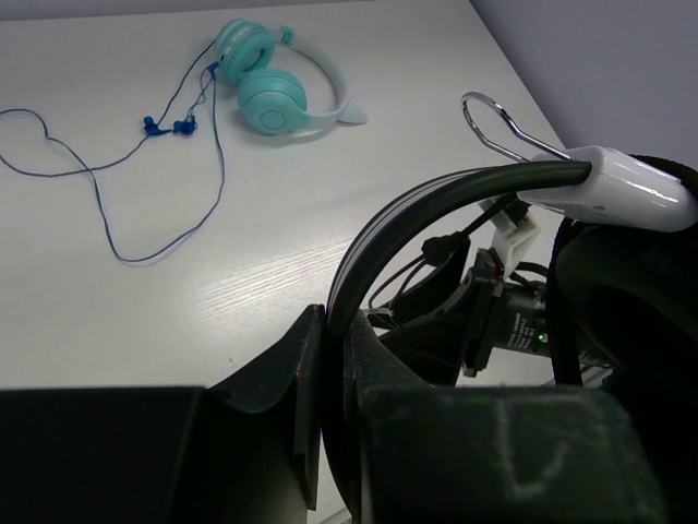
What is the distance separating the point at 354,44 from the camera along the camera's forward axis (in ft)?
2.299

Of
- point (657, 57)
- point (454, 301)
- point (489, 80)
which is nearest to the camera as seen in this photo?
point (454, 301)

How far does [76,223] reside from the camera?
46.5cm

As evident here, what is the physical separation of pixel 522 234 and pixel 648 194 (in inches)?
8.36

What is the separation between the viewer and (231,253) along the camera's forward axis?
0.506m

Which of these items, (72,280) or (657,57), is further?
(657,57)

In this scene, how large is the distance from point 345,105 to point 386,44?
20.6cm

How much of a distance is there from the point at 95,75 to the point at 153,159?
14.1 cm

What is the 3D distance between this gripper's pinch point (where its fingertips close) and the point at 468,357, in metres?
0.219

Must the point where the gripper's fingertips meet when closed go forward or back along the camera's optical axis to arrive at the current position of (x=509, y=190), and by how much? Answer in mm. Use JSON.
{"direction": "back", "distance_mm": 33}

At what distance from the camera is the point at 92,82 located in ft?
1.747

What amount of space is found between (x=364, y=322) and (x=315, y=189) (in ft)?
1.535

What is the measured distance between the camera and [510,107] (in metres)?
0.761

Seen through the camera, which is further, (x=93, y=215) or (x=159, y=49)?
(x=159, y=49)

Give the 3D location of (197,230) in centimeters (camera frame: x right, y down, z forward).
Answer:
(-18.3, -4.4, 50.4)

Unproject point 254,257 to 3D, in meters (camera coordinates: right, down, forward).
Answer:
(-0.117, -0.013, 0.513)

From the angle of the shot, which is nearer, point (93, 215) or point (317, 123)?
point (93, 215)

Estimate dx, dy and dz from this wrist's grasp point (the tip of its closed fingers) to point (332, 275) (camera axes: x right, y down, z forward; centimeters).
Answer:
(-1.9, -0.7, 38.5)

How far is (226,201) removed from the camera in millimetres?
529

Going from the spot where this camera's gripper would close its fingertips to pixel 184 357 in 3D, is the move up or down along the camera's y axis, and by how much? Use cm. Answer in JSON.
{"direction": "down", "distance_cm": 7.8}

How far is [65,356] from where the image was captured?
416 millimetres

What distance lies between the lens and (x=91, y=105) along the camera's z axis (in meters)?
0.521

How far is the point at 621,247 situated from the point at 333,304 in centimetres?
9.3

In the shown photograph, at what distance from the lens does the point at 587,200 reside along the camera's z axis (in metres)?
0.118

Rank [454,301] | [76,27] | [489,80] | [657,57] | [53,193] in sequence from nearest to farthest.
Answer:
[454,301] < [53,193] < [76,27] < [657,57] < [489,80]

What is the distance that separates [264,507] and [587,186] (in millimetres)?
111

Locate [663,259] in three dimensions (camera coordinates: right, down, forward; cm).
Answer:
(9.1, -0.3, 12.3)
